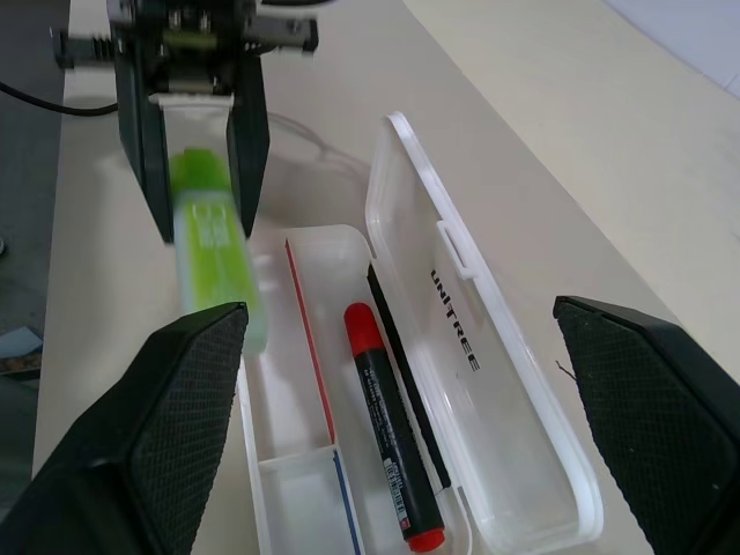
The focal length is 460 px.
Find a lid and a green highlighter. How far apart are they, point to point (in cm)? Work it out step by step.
Lid: at (515, 457), depth ≈ 17.0 cm
Green highlighter: at (214, 263), depth ≈ 15.9 cm
Offset across the image ≈ 13.1 cm
Depth offset = 17.0 − 15.9 = 1.1 cm
Distance = √(offset across the image² + depth offset²) = √(13.1² + 1.1²) = 13.1 cm
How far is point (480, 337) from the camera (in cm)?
18.3
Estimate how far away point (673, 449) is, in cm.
6.5
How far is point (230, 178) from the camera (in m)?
0.190
